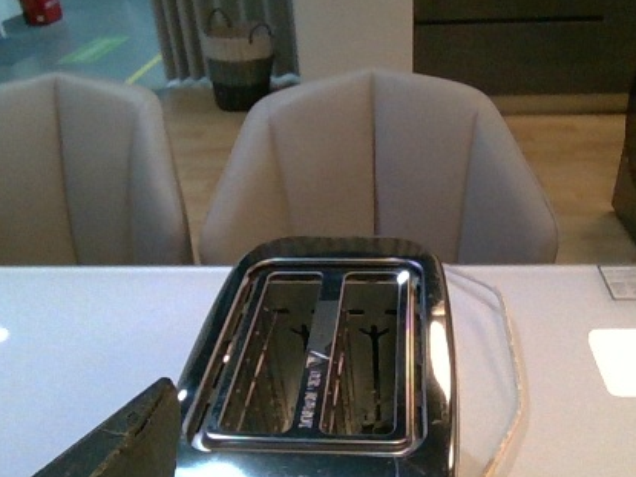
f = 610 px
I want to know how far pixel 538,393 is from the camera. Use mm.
Estimated at 555 millimeters.
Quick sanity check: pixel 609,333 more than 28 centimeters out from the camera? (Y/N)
Y.
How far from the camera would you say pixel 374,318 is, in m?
Roughly 0.424 meters from the viewpoint.
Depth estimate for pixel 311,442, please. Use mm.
Close to 289 millimeters.
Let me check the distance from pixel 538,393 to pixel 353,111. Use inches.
Looks like 20.1 inches.
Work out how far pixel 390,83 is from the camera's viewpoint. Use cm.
Roughly 90.7 centimeters from the viewpoint.
